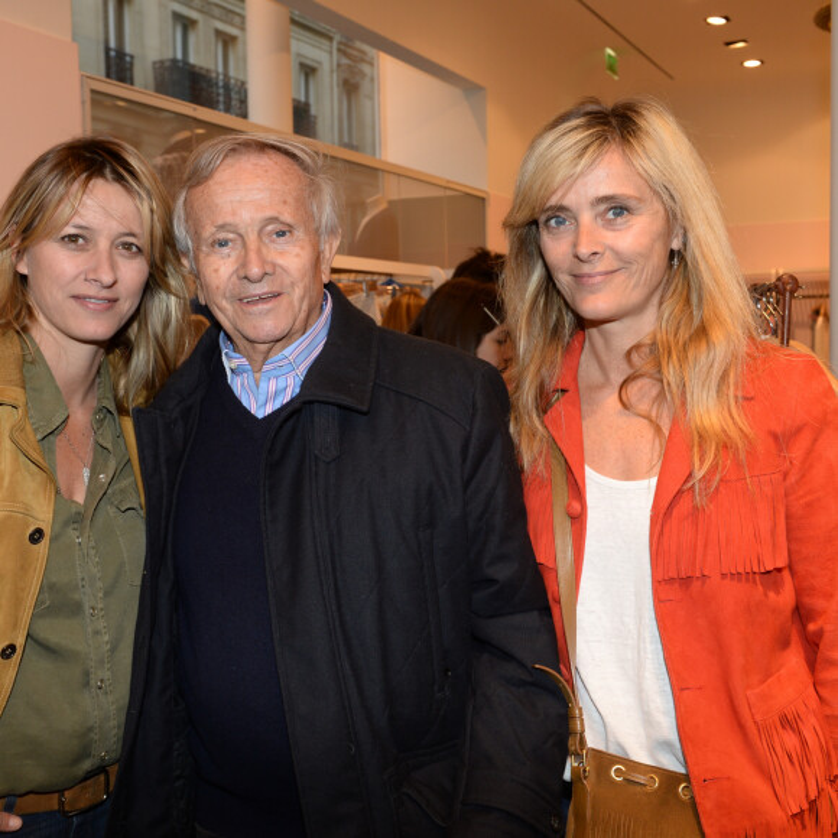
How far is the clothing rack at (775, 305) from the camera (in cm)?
300.6
